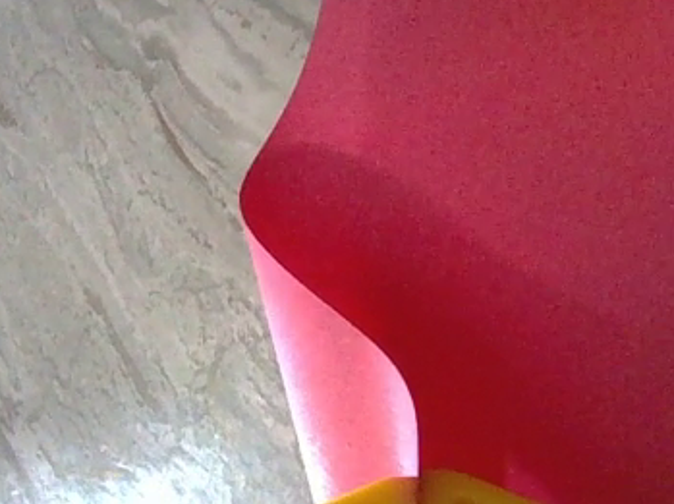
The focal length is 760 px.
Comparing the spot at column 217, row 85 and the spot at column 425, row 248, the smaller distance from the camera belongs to the spot at column 425, row 248.
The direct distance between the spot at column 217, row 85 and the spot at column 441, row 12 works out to 2 inches.
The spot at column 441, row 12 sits 4 inches from the camera.
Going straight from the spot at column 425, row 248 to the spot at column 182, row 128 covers 3 inches.
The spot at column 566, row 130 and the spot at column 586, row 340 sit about 1 inch from each other.
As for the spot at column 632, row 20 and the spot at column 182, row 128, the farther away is the spot at column 182, row 128.
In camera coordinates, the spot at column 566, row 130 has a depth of 4 inches.
